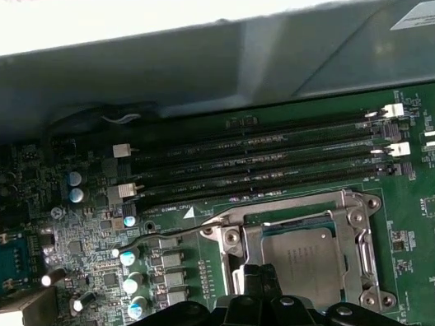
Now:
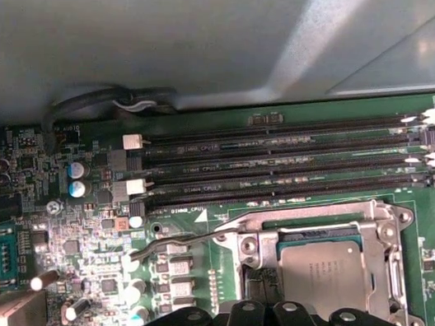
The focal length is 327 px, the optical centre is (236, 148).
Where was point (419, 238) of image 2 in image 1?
[388, 221]
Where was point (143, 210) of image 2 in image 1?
[135, 210]
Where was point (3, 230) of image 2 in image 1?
[14, 236]
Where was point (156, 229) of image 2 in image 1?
[150, 226]
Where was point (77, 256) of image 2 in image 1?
[80, 255]
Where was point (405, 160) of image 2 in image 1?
[371, 151]
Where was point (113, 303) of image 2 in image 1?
[115, 294]
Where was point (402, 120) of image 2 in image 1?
[365, 115]
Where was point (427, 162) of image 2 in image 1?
[388, 152]
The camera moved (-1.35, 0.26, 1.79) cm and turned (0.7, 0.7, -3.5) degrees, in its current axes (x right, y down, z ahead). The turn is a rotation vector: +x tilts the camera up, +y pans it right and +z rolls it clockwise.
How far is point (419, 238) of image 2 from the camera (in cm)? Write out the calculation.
Same point in image 1: (388, 221)
Lens distortion: small
With the camera's turn undone = (388, 221) rotated by (-0.7, -0.7, 3.5) degrees = (379, 234)
Disparity in x = 379 − 419 = -40 px
Pixels from centre = 379 − 236 = 143 px
Depth = (focal length × move right − pixels from centre × move ahead) ÷ disparity = (327 × (-1.35) − 143 × 1.79) ÷ (-40) = (-441.45 − 255.97) ÷ (-40) = -697.42 ÷ (-40) = 17.4 cm
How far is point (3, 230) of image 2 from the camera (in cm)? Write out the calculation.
Same point in image 1: (14, 236)
Lens distortion: small
With the camera's turn undone = (14, 236) rotated by (-0.7, -0.7, 3.5) degrees = (2, 227)
Disparity in y = 227 − 230 = -3 px, too small to triangulate
Depth ≈ 15.8 cm
